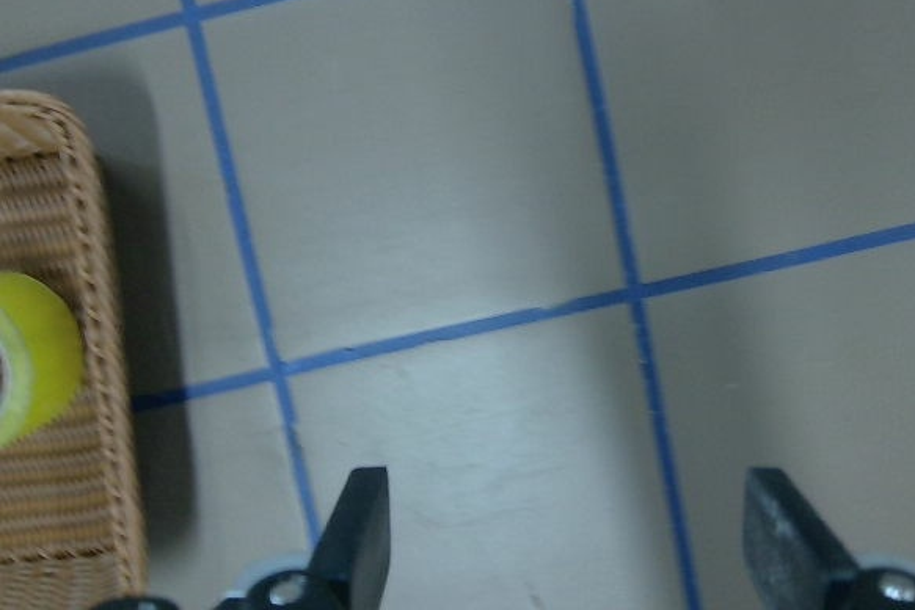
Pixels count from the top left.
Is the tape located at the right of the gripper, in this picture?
nope
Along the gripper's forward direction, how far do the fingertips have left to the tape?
~27.4 cm
